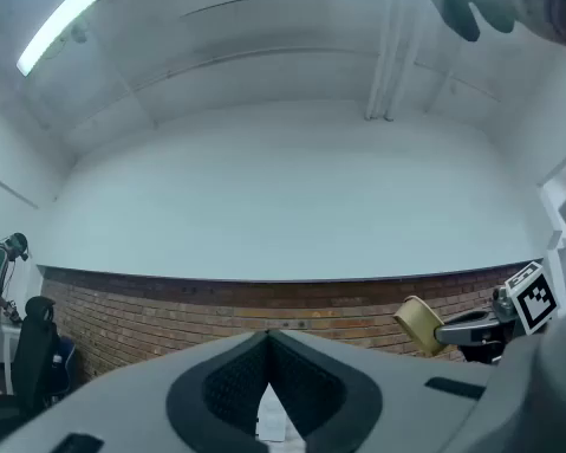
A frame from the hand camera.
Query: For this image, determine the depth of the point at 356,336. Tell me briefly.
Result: Along the camera's viewing axis, the point at 356,336 is 84.3cm out.
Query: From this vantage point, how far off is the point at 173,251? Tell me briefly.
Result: The point at 173,251 is at a depth of 94.4cm.
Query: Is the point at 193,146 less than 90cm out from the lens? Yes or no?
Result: no
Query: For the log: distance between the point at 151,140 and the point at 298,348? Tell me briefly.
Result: The 3D distance between the point at 151,140 and the point at 298,348 comes to 218.5cm.
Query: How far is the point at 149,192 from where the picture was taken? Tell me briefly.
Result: The point at 149,192 lies at roughly 116.6cm from the camera.
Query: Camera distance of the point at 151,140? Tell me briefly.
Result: Along the camera's viewing axis, the point at 151,140 is 149.2cm out.
